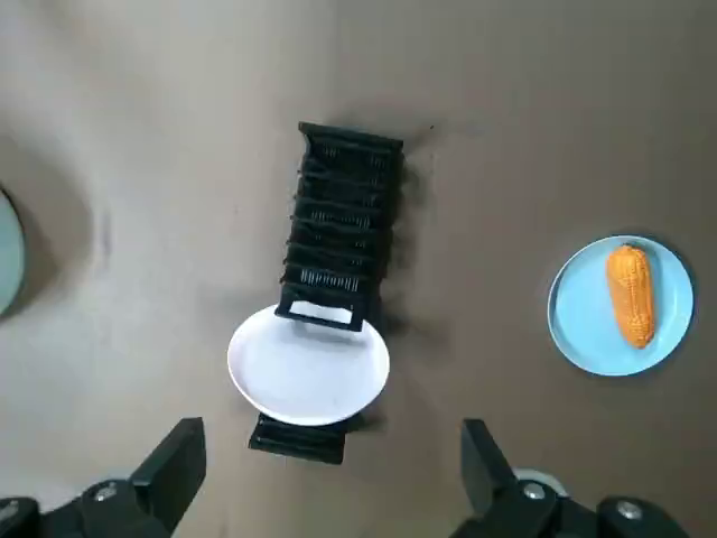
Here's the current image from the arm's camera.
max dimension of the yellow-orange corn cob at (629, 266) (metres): 0.13
